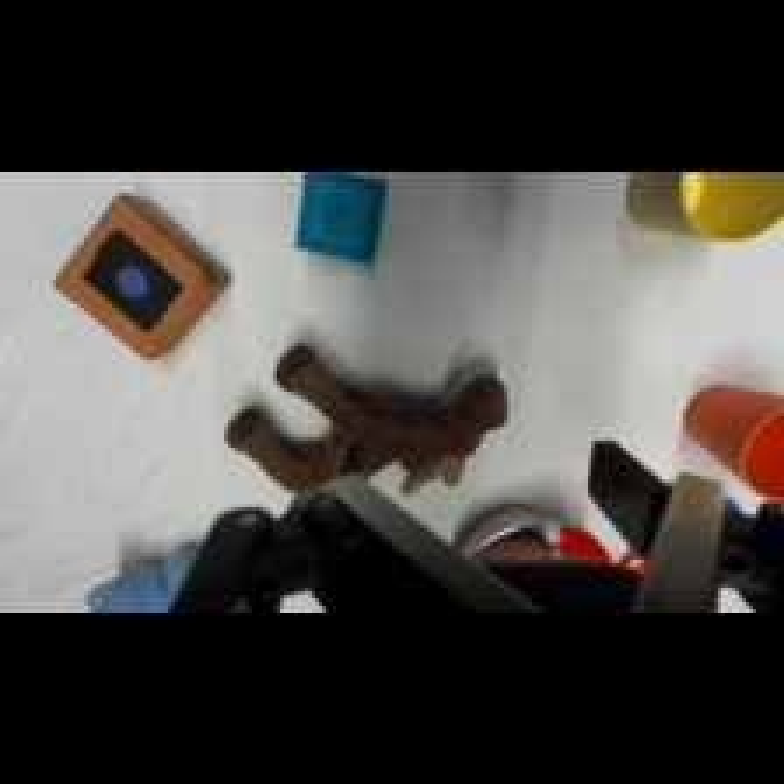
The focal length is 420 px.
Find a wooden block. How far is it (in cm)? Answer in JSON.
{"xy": [141, 274], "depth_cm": 31.4}
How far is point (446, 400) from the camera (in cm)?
38.5
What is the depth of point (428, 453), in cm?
34.6
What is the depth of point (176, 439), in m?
0.391
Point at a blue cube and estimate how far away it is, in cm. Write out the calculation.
Position in the image: (341, 218)
Endpoints: (298, 209), (381, 222)
Span in the image = sqrt((381 - 298)^2 + (222 - 209)^2) = 84 px
True span ≈ 5.8 cm
Depth = focal length * true span / span in the image = 420 * 5.8 / 84 = 29.0 cm
